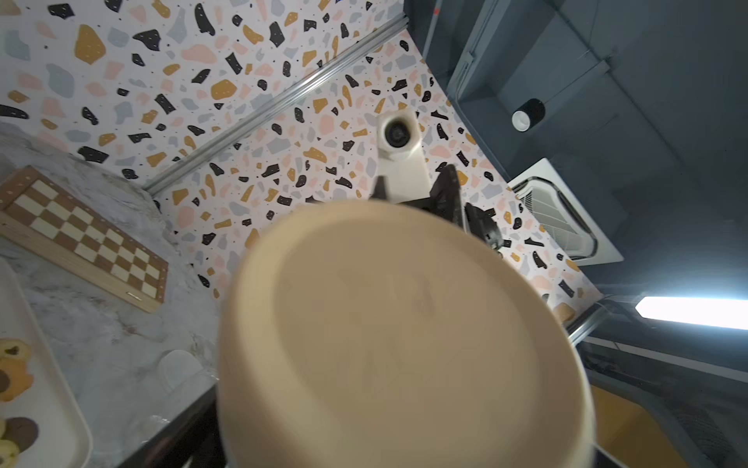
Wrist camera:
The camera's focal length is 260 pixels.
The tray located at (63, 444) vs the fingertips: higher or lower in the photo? lower
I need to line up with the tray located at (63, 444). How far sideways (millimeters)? left by 313
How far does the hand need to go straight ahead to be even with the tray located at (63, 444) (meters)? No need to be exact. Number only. 0.09
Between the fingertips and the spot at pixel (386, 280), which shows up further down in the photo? the fingertips
